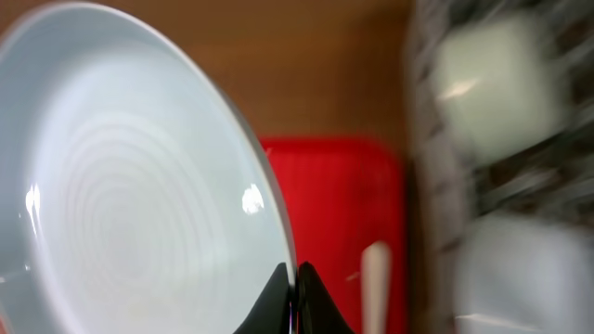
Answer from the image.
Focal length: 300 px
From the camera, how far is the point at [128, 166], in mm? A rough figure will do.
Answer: Roughly 141 millimeters.
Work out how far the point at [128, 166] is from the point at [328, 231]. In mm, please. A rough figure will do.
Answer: Best guess: 223 millimeters.
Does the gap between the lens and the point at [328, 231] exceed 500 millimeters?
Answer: no
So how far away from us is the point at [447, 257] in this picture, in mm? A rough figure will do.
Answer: Roughly 239 millimeters from the viewpoint.
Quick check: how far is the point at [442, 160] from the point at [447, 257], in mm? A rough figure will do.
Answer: Roughly 78 millimeters.
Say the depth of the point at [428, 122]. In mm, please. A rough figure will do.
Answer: The depth is 275 millimeters.
